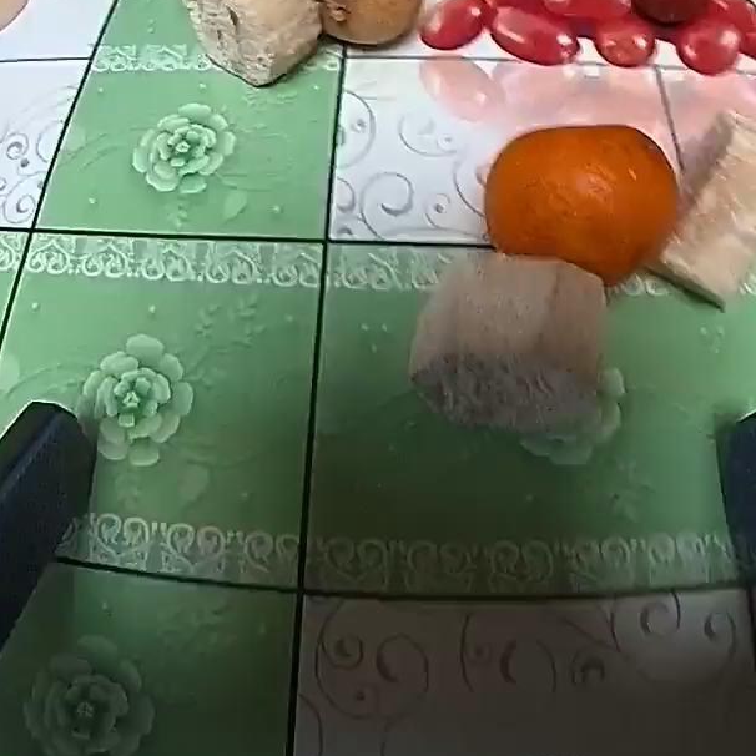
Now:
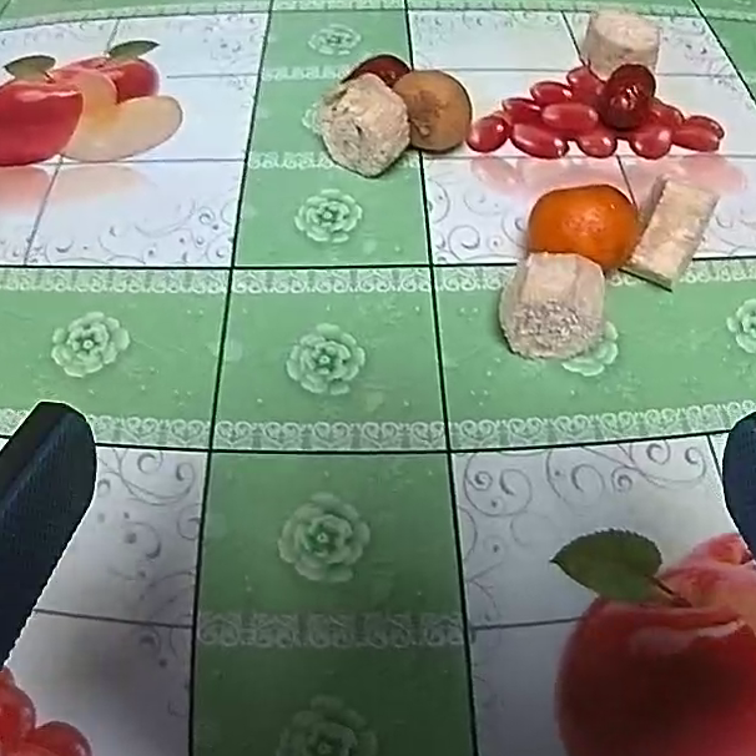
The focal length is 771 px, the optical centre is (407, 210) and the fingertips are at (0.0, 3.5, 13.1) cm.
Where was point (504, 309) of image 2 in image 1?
[429, 339]
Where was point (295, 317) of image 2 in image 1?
[101, 320]
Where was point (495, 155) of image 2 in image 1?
[462, 54]
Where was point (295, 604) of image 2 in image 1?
out of view
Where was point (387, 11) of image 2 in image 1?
out of view
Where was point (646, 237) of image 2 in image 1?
[690, 223]
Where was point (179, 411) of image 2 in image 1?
out of view
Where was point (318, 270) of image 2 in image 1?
[151, 240]
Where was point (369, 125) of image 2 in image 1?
[246, 6]
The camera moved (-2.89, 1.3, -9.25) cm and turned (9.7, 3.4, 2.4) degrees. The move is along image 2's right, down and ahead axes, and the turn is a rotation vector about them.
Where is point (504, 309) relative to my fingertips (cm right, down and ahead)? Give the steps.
Match in image 1: (429, 339)
Lens distortion: small
Corrected for the turn = (429, 339) rotated by (-9.7, -3.4, -2.4) degrees = (392, 478)
Shift in y = 478 - 309 = 169 px
Pixels from centre = 478 - 210 = 268 px
Depth = (focal length × move down - pixels from centre × move ahead) / shift = (771 × 1.3 - 268 × (-9.25)) / 169 = (1002.3 - (-2479)) / 169 = 3481.3 / 169 = 20.6 cm
Right of the camera = (x - centre x) × depth / focal length = (504 - 407) × 20.6 / 771 = 2.6 cm
Down from the camera = (y - centre y) × depth / focal length = (309 - 210) × 20.6 / 771 = 2.6 cm
Offset = (right, down, depth) - fingertips = (2.6, 2.6, 20.6) - (0.0, 3.5, 13.1) = (2.6, -0.9, 7.5) cm
Between the fingers? no
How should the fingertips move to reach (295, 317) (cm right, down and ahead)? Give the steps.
Match in image 1: (101, 320)
Lens distortion: significant, but it mostly cancels in the depth
Corrected for the turn = (101, 320) rotated by (-9.7, -3.4, -2.4) degrees = (40, 478)
Shift in x = 40 - 295 = -255 px
Pixels from centre = 40 - 407 = -367 px
Depth = (focal length × move right - pixels from centre × move ahead) / shift = (771 × (-2.89) - (-367) × (-9.25)) / (-255) = (-2228.19 - 3394.75) / (-255) = -5622.94 / (-255) = 22.1 cm
Right of the camera = (x - centre x) × depth / focal length = (295 - 407) × 22.1 / 771 = -3.2 cm
Down from the camera = (y - centre y) × depth / focal length = (317 - 210) × 22.1 / 771 = 3.1 cm
Offset = (right, down, depth) - fingertips = (-3.2, 3.1, 22.1) - (0.0, 3.5, 13.1) = (-3.2, -0.4, 9.0) cm
Between the fingers? no
